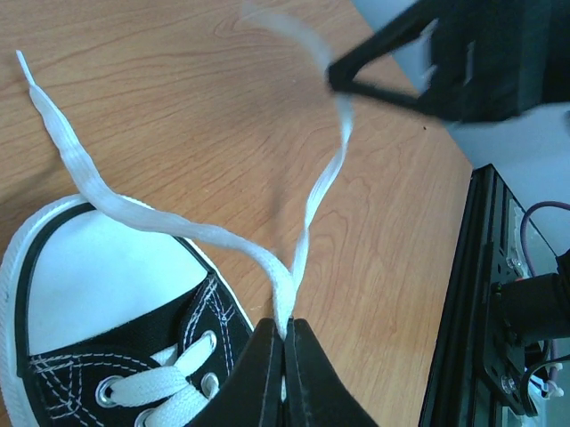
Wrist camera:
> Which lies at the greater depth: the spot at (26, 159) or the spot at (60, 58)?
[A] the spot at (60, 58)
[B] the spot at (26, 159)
A
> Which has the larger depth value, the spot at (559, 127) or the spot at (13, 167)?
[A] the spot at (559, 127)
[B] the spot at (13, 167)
A
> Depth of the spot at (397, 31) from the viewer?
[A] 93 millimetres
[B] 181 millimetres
B
